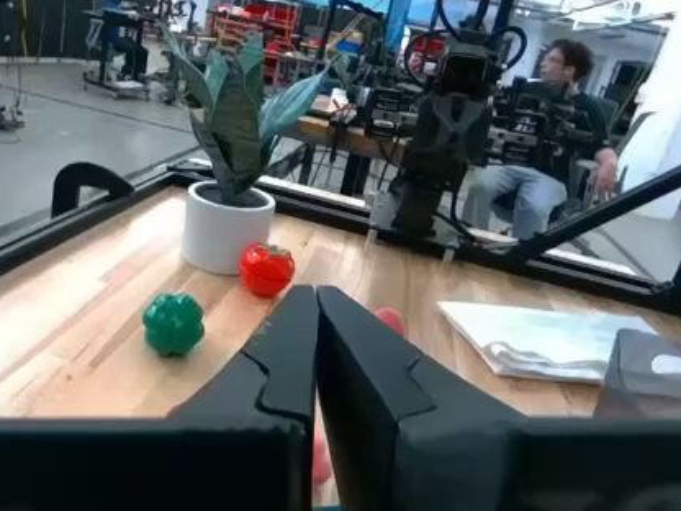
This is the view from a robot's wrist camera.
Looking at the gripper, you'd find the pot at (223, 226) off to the left in this shot.
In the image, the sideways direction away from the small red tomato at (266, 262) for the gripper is right.
